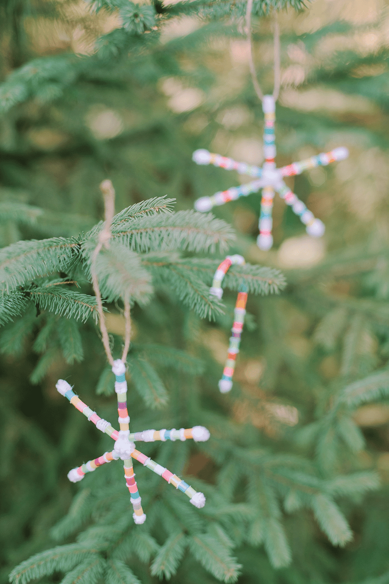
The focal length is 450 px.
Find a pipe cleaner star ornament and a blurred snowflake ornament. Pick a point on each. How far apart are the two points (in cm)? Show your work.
Pipe cleaner star ornament: pixel (121, 391), depth ≈ 25.3 cm
Blurred snowflake ornament: pixel (267, 180), depth ≈ 32.7 cm
Difference across the image ≈ 16.6 cm
Depth difference = 32.7 - 25.3 = 7.4 cm
Total distance = sqrt(difference across the image^2 + depth difference^2) = sqrt(16.6^2 + 7.4^2) = 18.2 cm
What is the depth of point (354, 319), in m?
0.457
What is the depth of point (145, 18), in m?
0.270
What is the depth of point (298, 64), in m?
0.448
